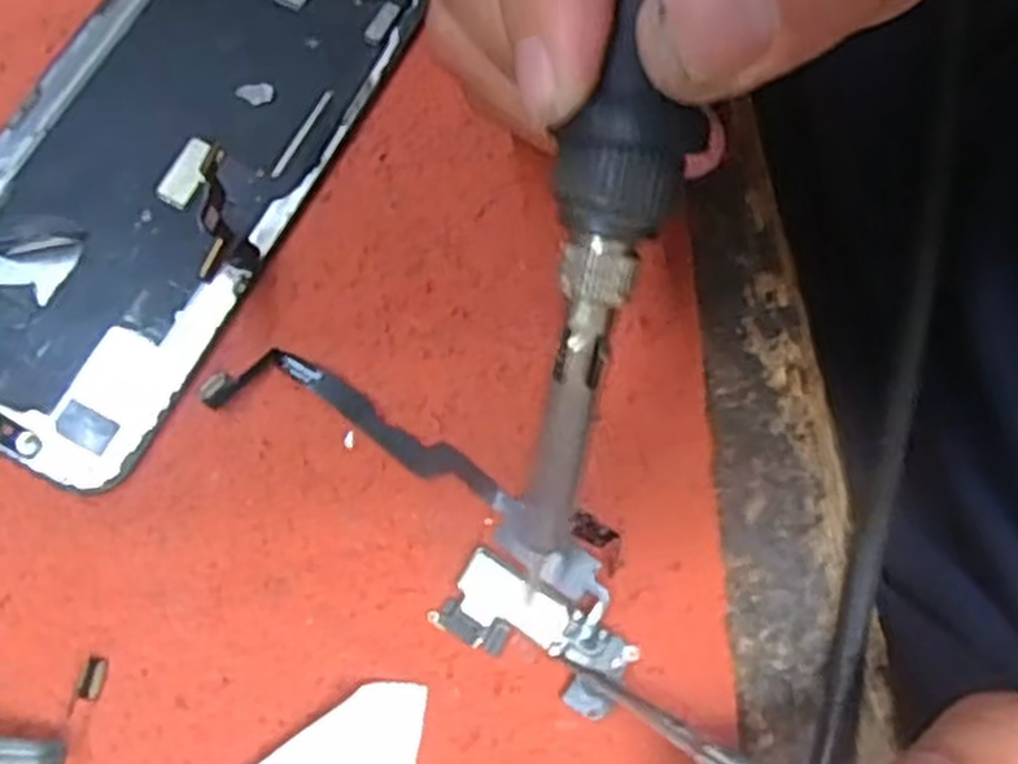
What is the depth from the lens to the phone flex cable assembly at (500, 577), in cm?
19.0
